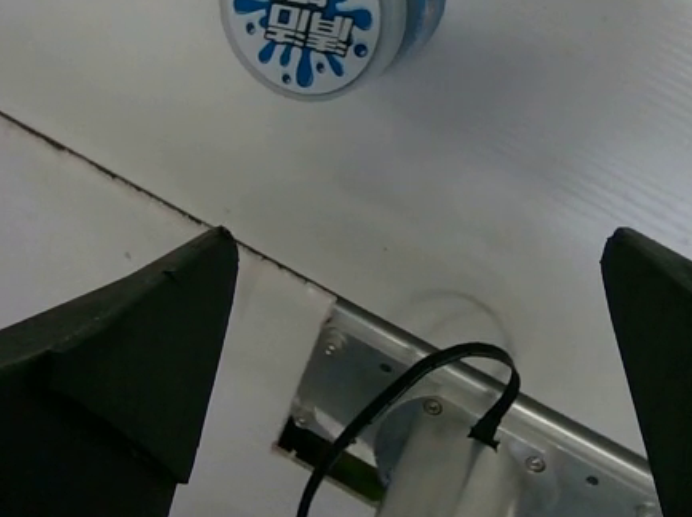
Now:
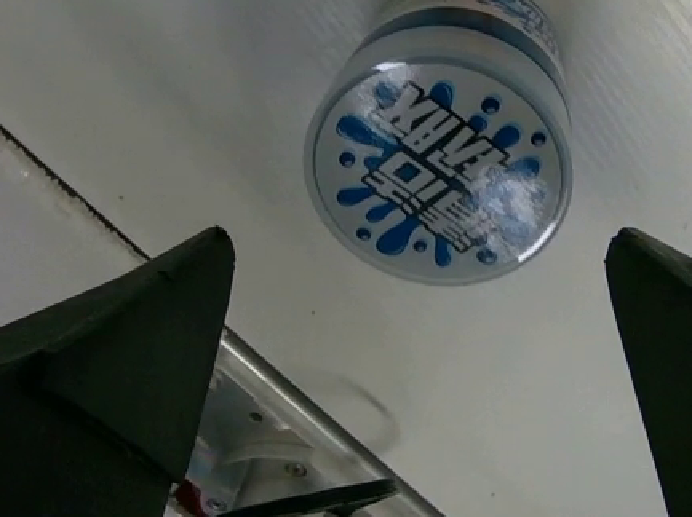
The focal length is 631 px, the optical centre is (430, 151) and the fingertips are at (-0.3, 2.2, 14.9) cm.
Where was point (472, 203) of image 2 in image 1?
[329, 14]
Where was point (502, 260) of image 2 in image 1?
[370, 47]
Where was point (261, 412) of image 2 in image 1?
[389, 362]
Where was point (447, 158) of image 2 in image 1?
out of view
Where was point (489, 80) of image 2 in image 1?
out of view
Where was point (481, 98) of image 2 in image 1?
out of view
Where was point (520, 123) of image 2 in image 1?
out of view
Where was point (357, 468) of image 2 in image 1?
[492, 398]
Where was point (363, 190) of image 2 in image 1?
[269, 45]
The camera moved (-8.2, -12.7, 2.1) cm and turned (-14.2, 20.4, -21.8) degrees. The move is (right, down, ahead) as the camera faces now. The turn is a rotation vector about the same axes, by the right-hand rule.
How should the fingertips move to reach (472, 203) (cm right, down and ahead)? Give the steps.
In image 1: (329, 14)
Lens distortion: small
Corrected for the turn = (329, 14) rotated by (14.2, -20.4, 21.8) degrees = (164, -274)
Disparity in y = -274 - 203 = -477 px
Pixels from centre = -274 - 151 = -425 px
Depth = (focal length * move down - pixels from centre * move ahead) / disparity = (631 * (-12.7) - (-425) * 2.1) / (-477) = (-8013.7 - (-892.5)) / (-477) = -7121.2 / (-477) = 14.9 cm
Right of the camera = (x - centre x) * depth / focal length = (472 - 430) * 14.9 / 631 = 1.0 cm
Down from the camera = (y - centre y) * depth / focal length = (203 - 151) * 14.9 / 631 = 1.2 cm
Offset = (right, down, depth) - fingertips = (1.0, 1.2, 14.9) - (-0.3, 2.2, 14.9) = (1.3, -1.0, 0.0) cm
Between the fingers? maybe
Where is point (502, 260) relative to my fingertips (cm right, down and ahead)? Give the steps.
In image 1: (370, 47)
Lens distortion: small
Corrected for the turn = (370, 47) rotated by (14.2, -20.4, 21.8) degrees = (201, -207)
Disparity in y = -207 - 260 = -467 px
Pixels from centre = -207 - 151 = -358 px
Depth = (focal length * move down - pixels from centre * move ahead) / disparity = (631 * (-12.7) - (-358) * 2.1) / (-467) = (-8013.7 - (-751.8)) / (-467) = -7261.9 / (-467) = 15.6 cm
Right of the camera = (x - centre x) * depth / focal length = (502 - 430) * 15.6 / 631 = 1.8 cm
Down from the camera = (y - centre y) * depth / focal length = (260 - 151) * 15.6 / 631 = 2.7 cm
Offset = (right, down, depth) - fingertips = (1.8, 2.7, 15.6) - (-0.3, 2.2, 14.9) = (2.1, 0.5, 0.7) cm
Between the fingers? maybe
